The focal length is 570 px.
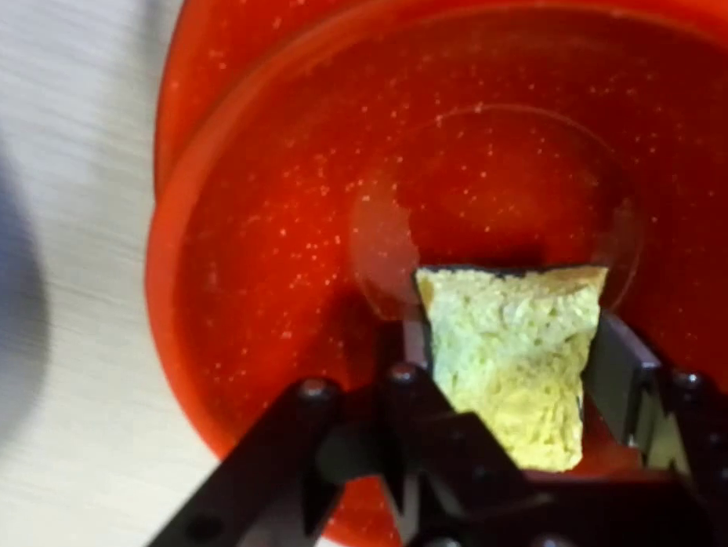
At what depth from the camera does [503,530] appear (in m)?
0.07

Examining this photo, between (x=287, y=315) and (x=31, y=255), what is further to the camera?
(x=31, y=255)

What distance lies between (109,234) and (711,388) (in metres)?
0.18

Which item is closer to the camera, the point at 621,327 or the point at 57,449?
the point at 621,327

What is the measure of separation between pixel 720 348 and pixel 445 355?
0.269 feet

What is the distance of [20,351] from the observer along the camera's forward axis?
0.768 feet

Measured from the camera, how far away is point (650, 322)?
17.6 centimetres

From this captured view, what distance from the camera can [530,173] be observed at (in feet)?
0.54

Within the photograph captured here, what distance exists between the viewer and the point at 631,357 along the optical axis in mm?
132

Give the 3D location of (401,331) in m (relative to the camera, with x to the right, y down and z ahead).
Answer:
(0.010, 0.015, 0.152)

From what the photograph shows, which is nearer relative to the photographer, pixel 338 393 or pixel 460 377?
pixel 338 393

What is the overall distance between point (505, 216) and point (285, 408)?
0.308ft

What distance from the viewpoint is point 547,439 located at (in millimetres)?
157

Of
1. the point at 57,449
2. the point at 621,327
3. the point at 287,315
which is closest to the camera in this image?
the point at 621,327

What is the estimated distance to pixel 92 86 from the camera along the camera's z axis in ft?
0.56

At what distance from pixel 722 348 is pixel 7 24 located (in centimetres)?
22.1

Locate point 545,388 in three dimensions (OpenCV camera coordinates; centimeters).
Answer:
(5.0, 3.1, 15.4)

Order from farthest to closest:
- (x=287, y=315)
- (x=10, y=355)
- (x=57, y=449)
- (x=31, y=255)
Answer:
1. (x=57, y=449)
2. (x=10, y=355)
3. (x=31, y=255)
4. (x=287, y=315)

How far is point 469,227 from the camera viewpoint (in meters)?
0.18

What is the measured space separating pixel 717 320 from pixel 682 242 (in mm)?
25

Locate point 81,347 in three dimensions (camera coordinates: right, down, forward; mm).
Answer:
(-108, 28, 228)

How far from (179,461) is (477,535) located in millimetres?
211

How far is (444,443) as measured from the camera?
0.10m
